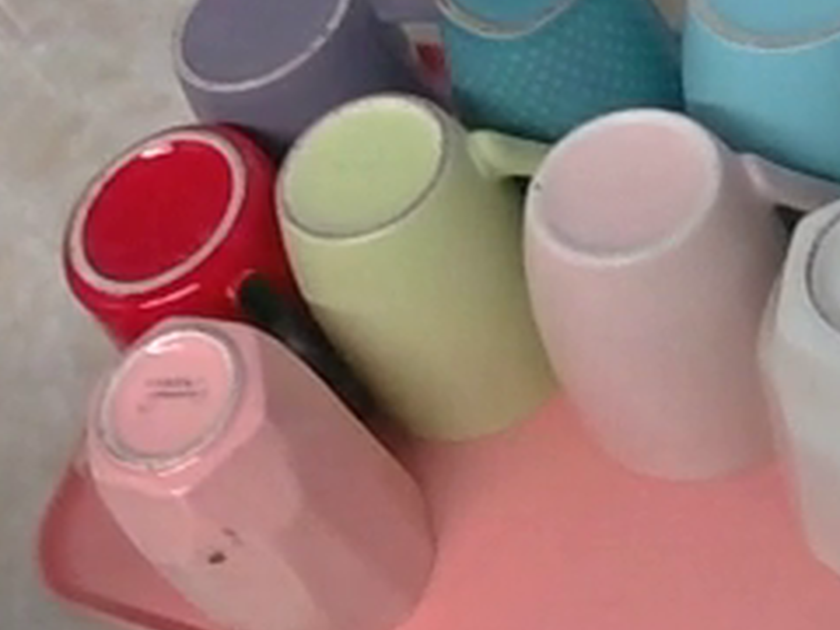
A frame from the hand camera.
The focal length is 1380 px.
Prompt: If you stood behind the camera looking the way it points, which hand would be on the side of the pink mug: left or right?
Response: left

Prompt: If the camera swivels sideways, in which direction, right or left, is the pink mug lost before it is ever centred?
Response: right

